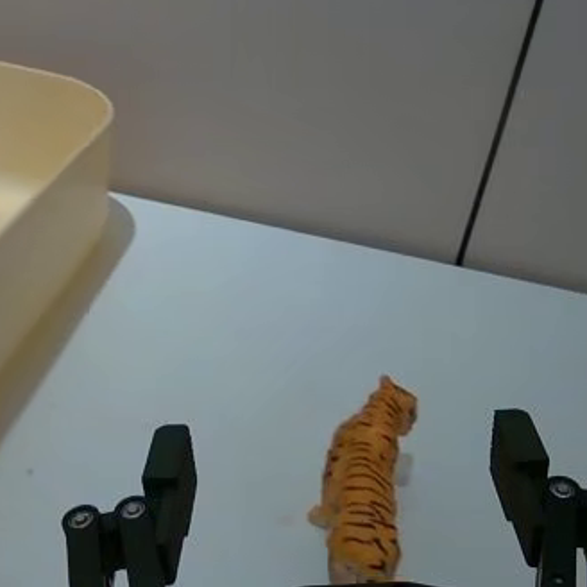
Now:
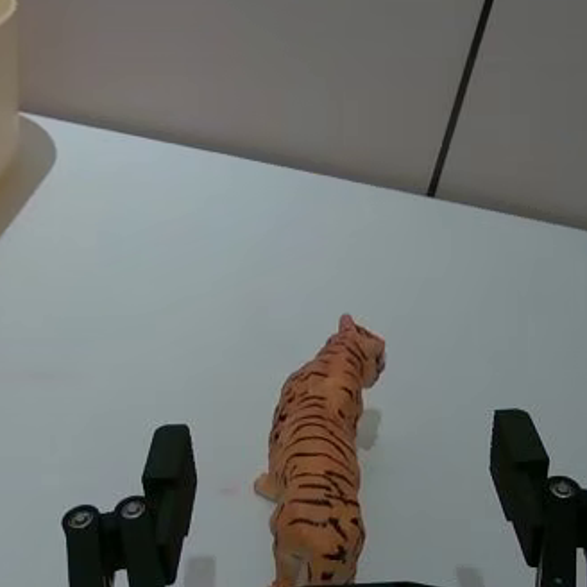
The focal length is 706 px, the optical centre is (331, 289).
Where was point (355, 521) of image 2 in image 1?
[393, 541]
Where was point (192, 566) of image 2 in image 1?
[259, 580]
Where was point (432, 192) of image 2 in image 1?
[460, 261]
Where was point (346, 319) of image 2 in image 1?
[385, 379]
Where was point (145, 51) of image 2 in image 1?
[213, 140]
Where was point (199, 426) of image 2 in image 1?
[262, 466]
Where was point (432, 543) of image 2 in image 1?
[457, 568]
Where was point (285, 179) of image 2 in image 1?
[331, 251]
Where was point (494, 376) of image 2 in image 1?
hidden
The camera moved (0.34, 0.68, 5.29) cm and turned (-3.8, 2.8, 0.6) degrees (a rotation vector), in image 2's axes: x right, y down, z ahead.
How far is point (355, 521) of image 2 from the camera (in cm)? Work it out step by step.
Match in image 1: (393, 541)
Lens distortion: small
Without the rotation = (393, 541) rotated by (3.8, -2.8, -0.6) degrees = (360, 488)
Shift in y = 488 - 521 = -33 px
Pixels from centre = 488 - 289 = 199 px
Depth = (focal length * move down - pixels from centre * move ahead) / shift = (706 * 0.68 - 199 * 5.29) / (-33) = (480.08 - 1052.71) / (-33) = -572.63 / (-33) = 17.4 cm
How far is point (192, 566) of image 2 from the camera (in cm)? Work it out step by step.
Match in image 1: (259, 580)
Lens distortion: small
Without the rotation = (259, 580) rotated by (3.8, -2.8, -0.6) degrees = (229, 529)
Shift in x = 229 - 192 = 37 px
Pixels from centre = 229 - 331 = -102 px
Depth = (focal length * move right - pixels from centre * move ahead) / shift = (706 * 0.34 - (-102) * 5.29) / 37 = (240.04 - (-539.58)) / 37 = 779.62 / 37 = 21.1 cm
